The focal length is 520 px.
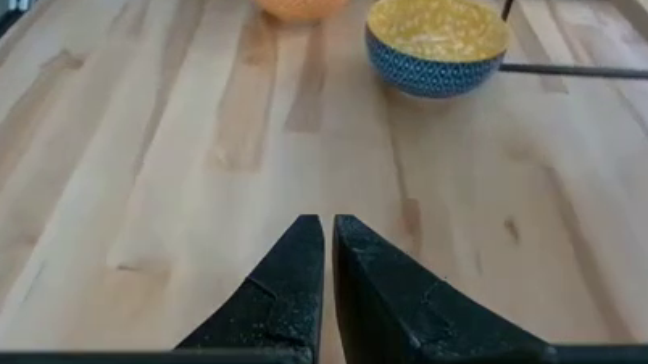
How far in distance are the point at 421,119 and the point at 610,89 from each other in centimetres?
19.1

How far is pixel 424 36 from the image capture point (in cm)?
49.7

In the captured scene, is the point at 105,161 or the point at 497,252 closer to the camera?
the point at 497,252

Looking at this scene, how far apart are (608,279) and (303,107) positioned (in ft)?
0.815

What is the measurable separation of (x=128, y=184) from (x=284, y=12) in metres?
0.246

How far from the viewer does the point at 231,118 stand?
0.420m

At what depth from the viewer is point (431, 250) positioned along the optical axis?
34.1 cm

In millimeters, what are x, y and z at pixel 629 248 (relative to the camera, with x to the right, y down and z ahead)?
(197, 43, 355)

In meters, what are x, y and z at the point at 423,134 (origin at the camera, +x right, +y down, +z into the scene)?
(0.078, -0.038, 0.425)

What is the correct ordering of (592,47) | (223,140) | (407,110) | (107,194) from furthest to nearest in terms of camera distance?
(592,47), (407,110), (223,140), (107,194)

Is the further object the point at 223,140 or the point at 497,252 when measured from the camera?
the point at 223,140

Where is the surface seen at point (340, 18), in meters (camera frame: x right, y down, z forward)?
(0.017, -0.174, 0.555)

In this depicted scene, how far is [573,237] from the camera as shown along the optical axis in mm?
358

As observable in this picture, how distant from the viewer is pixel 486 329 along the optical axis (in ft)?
0.215

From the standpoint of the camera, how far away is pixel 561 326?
1.018 ft

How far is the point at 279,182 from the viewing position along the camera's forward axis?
37.2cm

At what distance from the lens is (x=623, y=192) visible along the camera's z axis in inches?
15.51

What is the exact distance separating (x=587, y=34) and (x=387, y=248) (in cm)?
57.0

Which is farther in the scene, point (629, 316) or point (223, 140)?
point (223, 140)

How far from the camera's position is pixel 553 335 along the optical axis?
30.5cm

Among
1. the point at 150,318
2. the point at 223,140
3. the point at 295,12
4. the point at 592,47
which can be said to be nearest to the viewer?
the point at 150,318

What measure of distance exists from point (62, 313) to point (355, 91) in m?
0.290

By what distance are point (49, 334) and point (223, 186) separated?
14.2 cm
